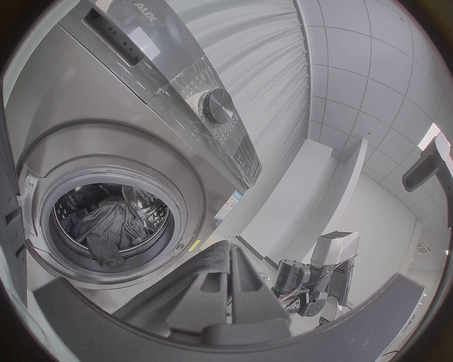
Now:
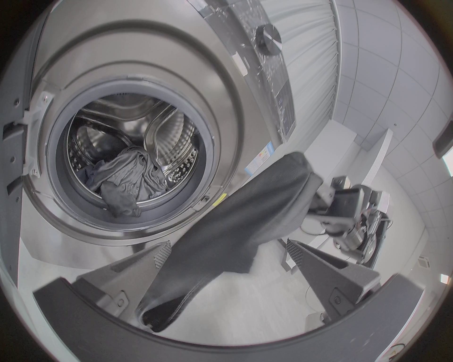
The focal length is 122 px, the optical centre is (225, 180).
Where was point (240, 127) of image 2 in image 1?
[202, 188]
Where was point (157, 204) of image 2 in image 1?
[138, 252]
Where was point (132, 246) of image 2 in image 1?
[119, 289]
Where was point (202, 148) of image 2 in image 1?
[169, 210]
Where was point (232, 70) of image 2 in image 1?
[184, 147]
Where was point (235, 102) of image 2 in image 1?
[193, 171]
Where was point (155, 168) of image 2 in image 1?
[134, 217]
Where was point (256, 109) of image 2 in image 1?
[215, 171]
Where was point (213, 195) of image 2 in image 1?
[187, 242]
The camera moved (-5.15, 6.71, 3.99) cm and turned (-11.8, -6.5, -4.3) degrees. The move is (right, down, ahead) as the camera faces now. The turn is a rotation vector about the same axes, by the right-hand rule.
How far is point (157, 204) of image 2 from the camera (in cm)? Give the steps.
In image 1: (138, 252)
Lens distortion: too large to triangulate
Depth by eye ≈ 31.9 cm
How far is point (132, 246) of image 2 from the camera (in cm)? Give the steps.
In image 1: (119, 289)
Lens distortion: too large to triangulate
Depth by eye ≈ 27.8 cm
